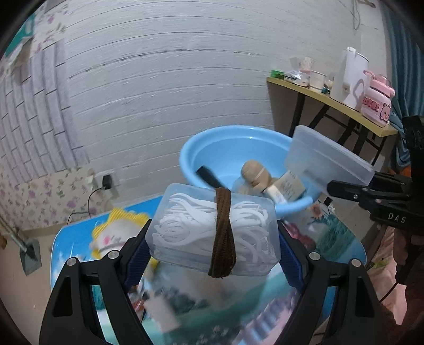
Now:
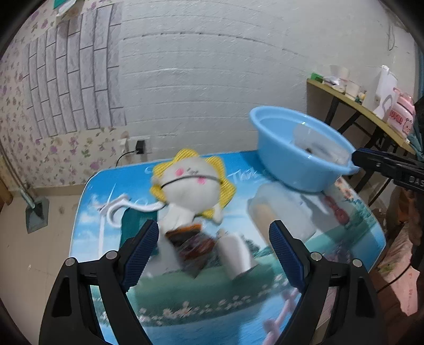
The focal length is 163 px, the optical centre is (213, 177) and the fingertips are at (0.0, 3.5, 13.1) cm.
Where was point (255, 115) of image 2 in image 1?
[185, 153]
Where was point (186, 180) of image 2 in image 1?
[113, 248]
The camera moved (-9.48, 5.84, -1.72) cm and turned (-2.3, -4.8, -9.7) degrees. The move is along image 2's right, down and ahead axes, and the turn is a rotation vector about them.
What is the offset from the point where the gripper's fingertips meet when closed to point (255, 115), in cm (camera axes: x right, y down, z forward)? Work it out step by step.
Match in image 1: (185, 153)
Lens distortion: small
With the camera's turn undone = (185, 153) rotated by (2.3, 4.8, 9.7) degrees = (204, 143)
Shift in x = 204 - 255 = -51 px
Pixels from centre = 204 - 213 = -9 px
Depth = (focal length * move right - pixels from centre * move ahead) / shift = (163 * (-9.48) - (-9) * (-1.72)) / (-51) = (-1545.24 - 15.48) / (-51) = -1560.72 / (-51) = 30.6 cm
Right of the camera ≈ 8.4 cm
Down from the camera ≈ -12.5 cm
From the fingertips = (right, down, depth) - fingertips = (8.4, -12.5, 30.6) - (0.0, 3.5, 13.1) = (8.4, -16.0, 17.5) cm
Is that point where the fingertips would close? no
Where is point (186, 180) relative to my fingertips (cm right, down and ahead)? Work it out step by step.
Match in image 1: (113, 248)
Lens distortion: too large to triangulate
Estimated depth ≈ 19.3 cm
Right of the camera = (x - centre x) * depth / focal length = (186 - 213) * 19.3 / 163 = -3.2 cm
Down from the camera = (y - centre y) * depth / focal length = (180 - 177) * 19.3 / 163 = 0.4 cm
From the fingertips = (right, down, depth) - fingertips = (-3.2, 0.4, 19.3) - (0.0, 3.5, 13.1) = (-3.2, -3.1, 6.2) cm
Is that point where the fingertips would close? no
